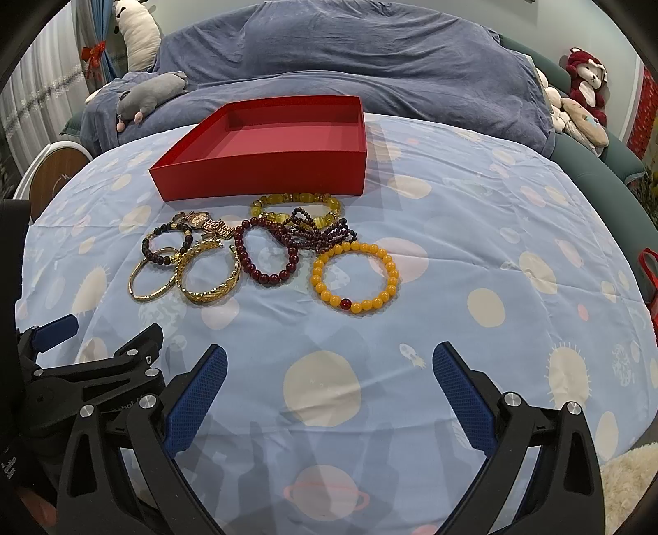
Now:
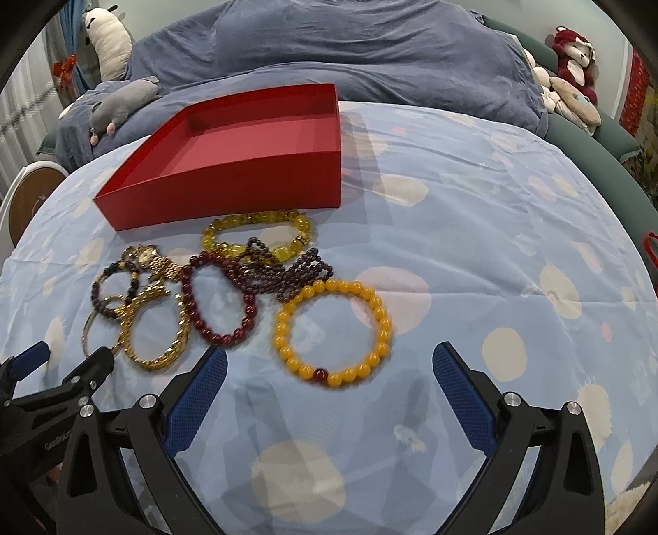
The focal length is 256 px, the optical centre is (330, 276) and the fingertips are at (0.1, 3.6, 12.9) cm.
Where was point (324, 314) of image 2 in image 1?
[349, 265]
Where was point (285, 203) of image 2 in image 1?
[316, 189]
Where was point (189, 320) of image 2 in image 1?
[241, 264]
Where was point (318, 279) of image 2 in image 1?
[345, 241]
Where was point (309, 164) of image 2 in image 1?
[337, 160]
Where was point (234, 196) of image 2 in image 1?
[272, 180]
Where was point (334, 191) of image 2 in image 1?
[358, 182]
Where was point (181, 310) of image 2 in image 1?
[235, 256]
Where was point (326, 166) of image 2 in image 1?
[352, 162]
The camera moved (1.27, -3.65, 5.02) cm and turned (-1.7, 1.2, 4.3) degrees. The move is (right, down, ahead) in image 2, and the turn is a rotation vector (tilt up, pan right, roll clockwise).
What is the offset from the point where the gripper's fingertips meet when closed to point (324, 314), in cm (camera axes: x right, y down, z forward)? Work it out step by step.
Match in image 1: (349, 265)
Lens distortion: small
Corrected for the turn = (349, 265) rotated by (1.7, -1.2, -4.3) degrees = (342, 256)
Shift in y = 256 − 314 = -58 px
Pixels from centre = 256 − 276 = -20 px
Depth = (focal length × move down − pixels from centre × move ahead) / shift = (256 × (-3.65) − (-20) × 5.02) / (-58) = (-934.4 − (-100.4)) / (-58) = -834 / (-58) = 14.4 cm
Right of the camera = (x − centre x) × depth / focal length = (324 − 330) × 14.4 / 256 = -0.3 cm
Down from the camera = (y − centre y) × depth / focal length = (314 − 276) × 14.4 / 256 = 2.1 cm
From the fingertips = (right, down, depth) − fingertips = (-0.3, 2.1, 14.4) − (0.1, 3.6, 12.9) = (-0.4, -1.5, 1.5) cm
Would the fingertips close on that exact spot? no
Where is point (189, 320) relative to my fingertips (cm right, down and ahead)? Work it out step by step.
Match in image 1: (241, 264)
Lens distortion: too large to triangulate
Estimated depth ≈ 13.9 cm
Right of the camera ≈ -8.7 cm
Down from the camera ≈ 2.7 cm
From the fingertips = (right, down, depth) − fingertips = (-8.7, 2.7, 13.9) − (0.1, 3.6, 12.9) = (-8.8, -0.9, 1.0) cm
Would the fingertips close on that exact spot? no
